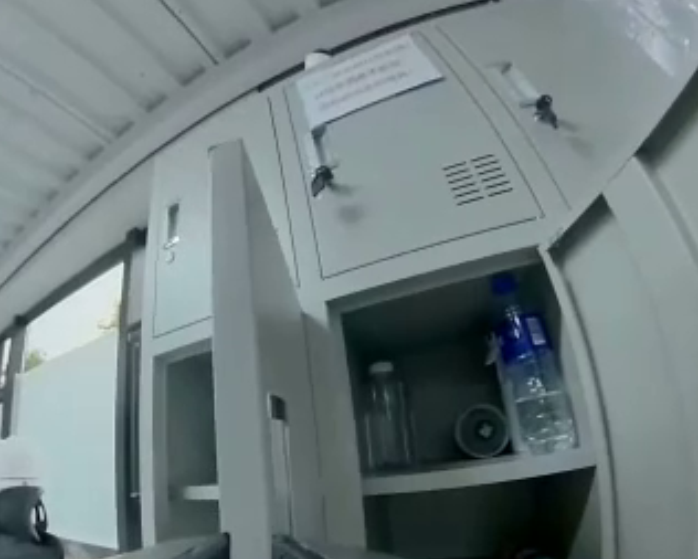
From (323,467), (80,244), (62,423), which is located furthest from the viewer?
(80,244)

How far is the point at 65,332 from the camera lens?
1.822m

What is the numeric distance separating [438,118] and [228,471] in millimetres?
512

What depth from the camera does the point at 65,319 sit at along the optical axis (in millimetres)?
1891

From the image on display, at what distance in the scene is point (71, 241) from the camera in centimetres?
172.6

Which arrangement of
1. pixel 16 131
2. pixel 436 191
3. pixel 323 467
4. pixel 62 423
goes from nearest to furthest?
pixel 323 467, pixel 436 191, pixel 16 131, pixel 62 423

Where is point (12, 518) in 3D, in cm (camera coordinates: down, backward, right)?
(65.0, -47.5, -96.6)

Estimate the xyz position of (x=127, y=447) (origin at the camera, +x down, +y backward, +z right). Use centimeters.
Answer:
(74.3, -116.8, -101.0)

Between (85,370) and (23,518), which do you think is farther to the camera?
(85,370)

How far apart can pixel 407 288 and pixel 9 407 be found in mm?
3225

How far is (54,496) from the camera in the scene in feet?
4.092

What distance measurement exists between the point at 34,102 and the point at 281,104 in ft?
5.446

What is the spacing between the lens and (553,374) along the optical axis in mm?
391

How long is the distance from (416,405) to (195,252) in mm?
482

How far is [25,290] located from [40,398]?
36.24 inches

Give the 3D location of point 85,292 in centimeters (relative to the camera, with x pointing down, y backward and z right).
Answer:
(-1.1, -191.7, -183.3)

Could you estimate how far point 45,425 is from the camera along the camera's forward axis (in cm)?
151.2

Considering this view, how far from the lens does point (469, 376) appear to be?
0.615 m

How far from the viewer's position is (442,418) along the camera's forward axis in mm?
595

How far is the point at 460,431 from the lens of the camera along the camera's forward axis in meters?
0.504

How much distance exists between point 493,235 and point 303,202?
248 millimetres

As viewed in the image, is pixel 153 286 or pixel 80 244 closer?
pixel 153 286

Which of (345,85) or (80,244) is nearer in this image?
(345,85)
